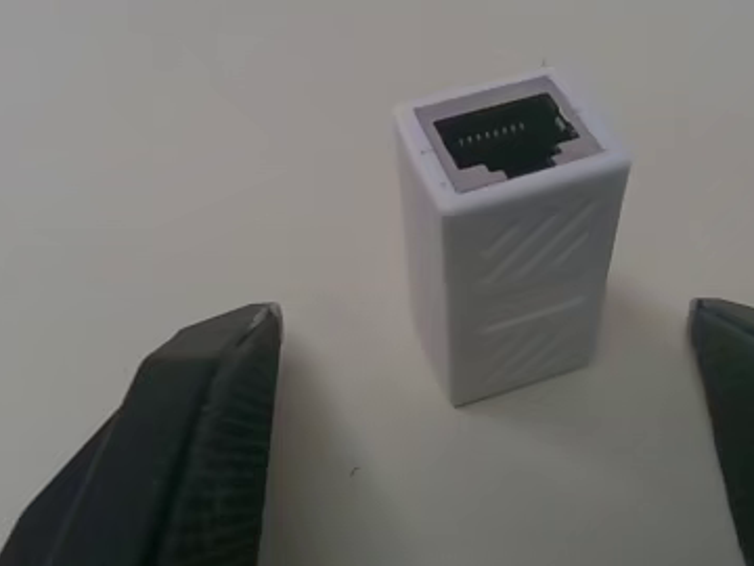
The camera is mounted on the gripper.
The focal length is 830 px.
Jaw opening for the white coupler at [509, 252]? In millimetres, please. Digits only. 23
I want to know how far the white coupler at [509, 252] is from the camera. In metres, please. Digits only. 0.09
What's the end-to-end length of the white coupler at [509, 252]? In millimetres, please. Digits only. 36
